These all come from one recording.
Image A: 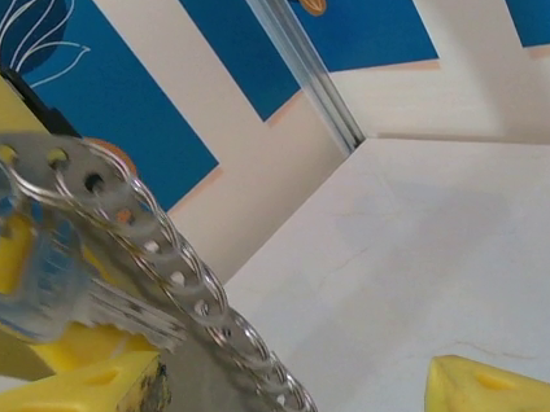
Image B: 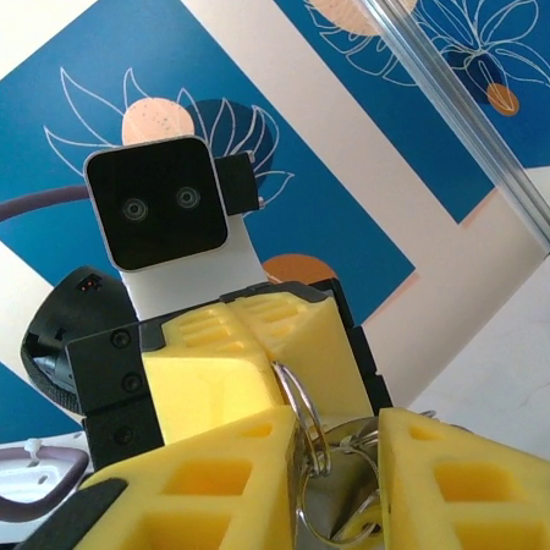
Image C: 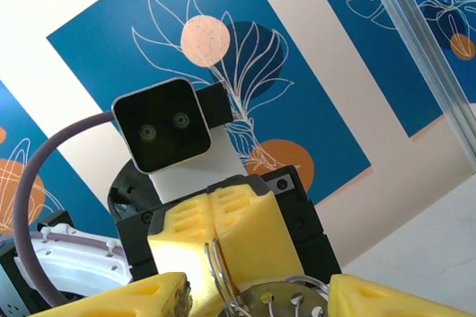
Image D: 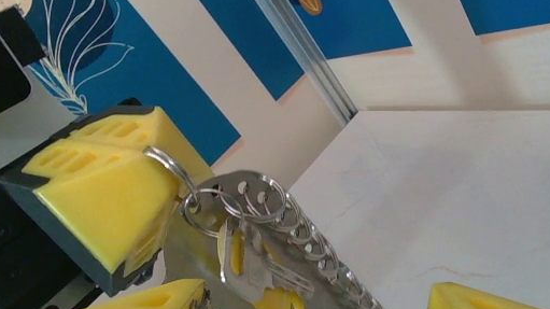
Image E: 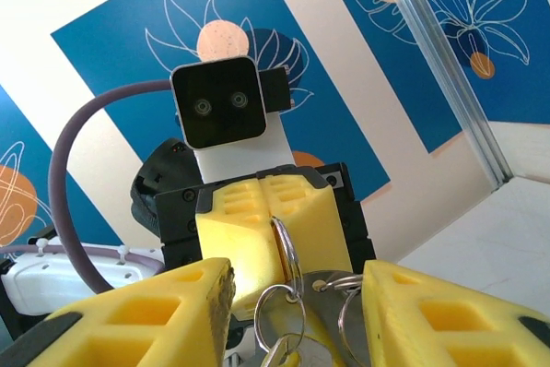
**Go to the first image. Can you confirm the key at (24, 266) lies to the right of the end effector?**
nope

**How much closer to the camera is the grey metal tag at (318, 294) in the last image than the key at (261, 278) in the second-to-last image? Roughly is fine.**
1 inch

